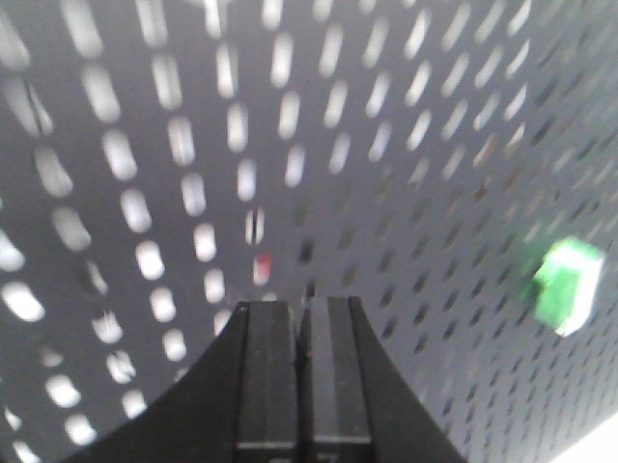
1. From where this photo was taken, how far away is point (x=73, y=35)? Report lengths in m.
0.109 meters
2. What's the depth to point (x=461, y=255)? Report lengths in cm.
19.3 centimeters
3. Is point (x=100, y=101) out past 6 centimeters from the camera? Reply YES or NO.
YES
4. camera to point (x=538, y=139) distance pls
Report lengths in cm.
19.1 centimeters
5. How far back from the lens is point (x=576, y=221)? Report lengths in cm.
22.4 centimeters
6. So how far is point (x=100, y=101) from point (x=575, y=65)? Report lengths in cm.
17.4 centimeters
